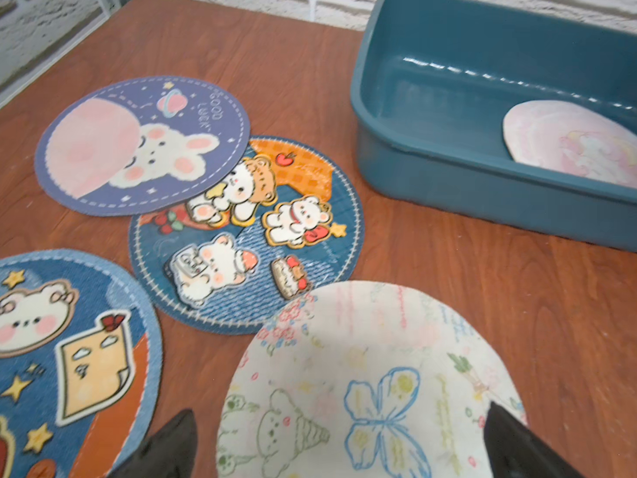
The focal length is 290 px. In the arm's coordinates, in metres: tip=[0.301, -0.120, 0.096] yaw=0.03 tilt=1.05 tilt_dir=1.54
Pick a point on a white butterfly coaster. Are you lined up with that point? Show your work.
White butterfly coaster: pixel (375, 388)
Spot straight below the gripper: (327, 430)
Gap right in the picture ≈ 0.029 m
Gap up in the picture ≈ 0.021 m
Picture right, in the arm's axes = (cos(yaw), sin(yaw)) = (cos(0.03), sin(0.03)) = (1.000, 0.030)
Picture up, in the arm's axes = (-sin(yaw), cos(yaw)) = (-0.030, 1.000)
Move = gap right × picture right + gap up × picture up = 0.029 × (1.000, 0.030) + 0.021 × (-0.030, 1.000) = (0.028, 0.022) m
New position = tip + move = (0.301, -0.120) + (0.028, 0.022) = (0.329, -0.098) m
Length of the move = √(0.028² + 0.022²) = 0.036 m
Lined up (within 0.02 m)? 0.036 ≥ 0.02, so no
